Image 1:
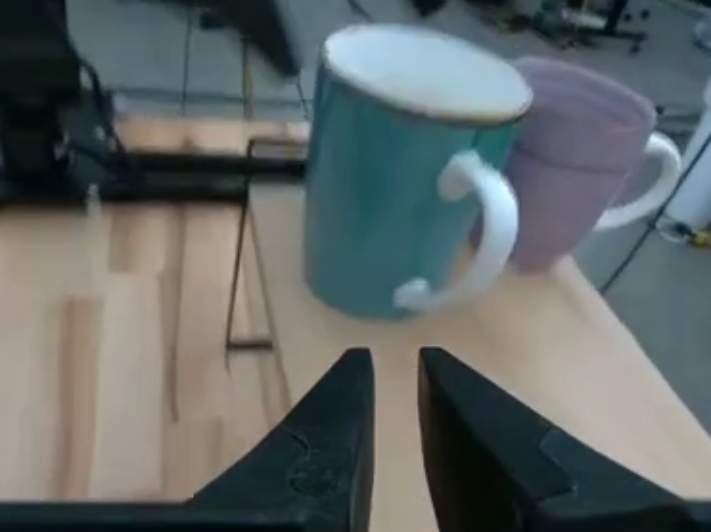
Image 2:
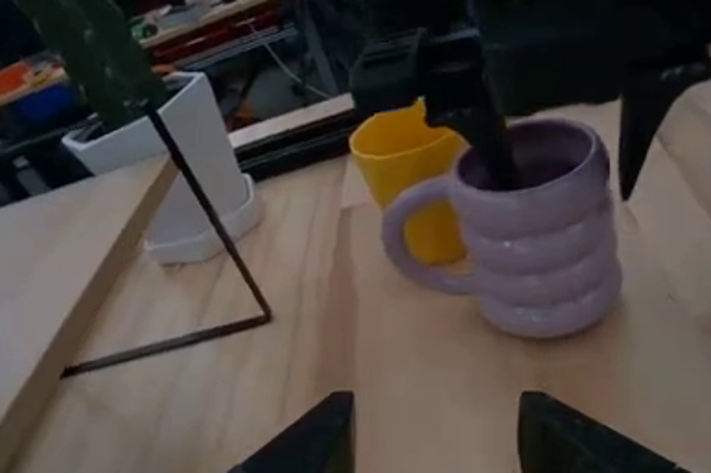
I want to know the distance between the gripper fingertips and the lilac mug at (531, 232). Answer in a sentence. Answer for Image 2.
From the fingertips, the distance to the lilac mug at (531, 232) comes to 0.213 meters.
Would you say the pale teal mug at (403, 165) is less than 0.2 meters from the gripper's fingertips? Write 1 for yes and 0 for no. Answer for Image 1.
1
